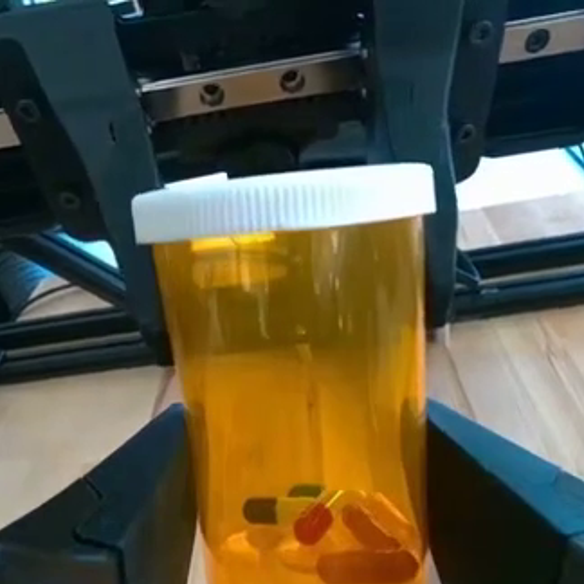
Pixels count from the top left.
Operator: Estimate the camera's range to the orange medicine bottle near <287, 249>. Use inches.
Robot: Around 3.1 inches
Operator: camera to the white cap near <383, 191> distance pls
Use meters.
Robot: Around 0.081 meters
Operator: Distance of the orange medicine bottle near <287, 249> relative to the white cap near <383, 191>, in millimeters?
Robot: Around 16 millimeters
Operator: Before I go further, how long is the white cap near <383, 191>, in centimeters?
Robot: Around 4.4 centimeters
